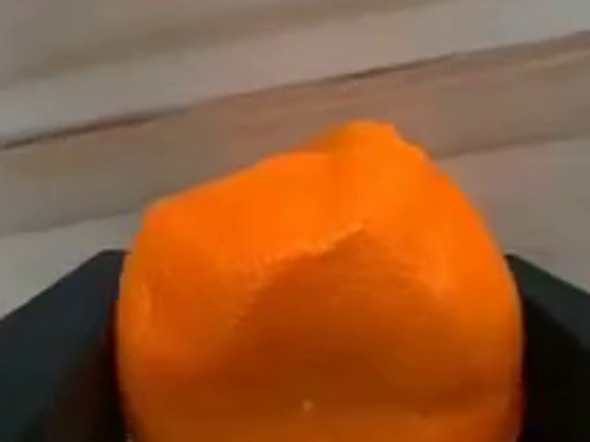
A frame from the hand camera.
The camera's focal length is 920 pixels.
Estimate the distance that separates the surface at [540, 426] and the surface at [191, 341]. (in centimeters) They're about 3 centimeters apart.
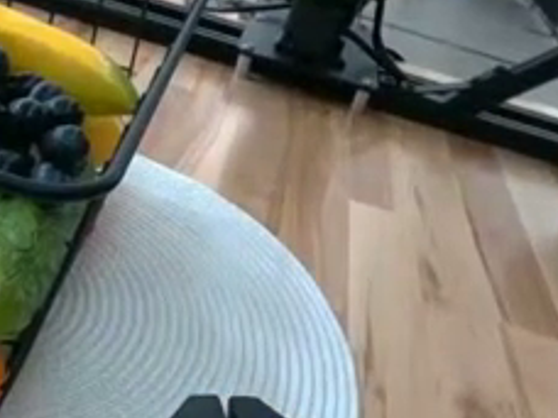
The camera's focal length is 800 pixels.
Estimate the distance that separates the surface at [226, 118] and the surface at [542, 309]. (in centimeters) They're about 26 centimeters apart.
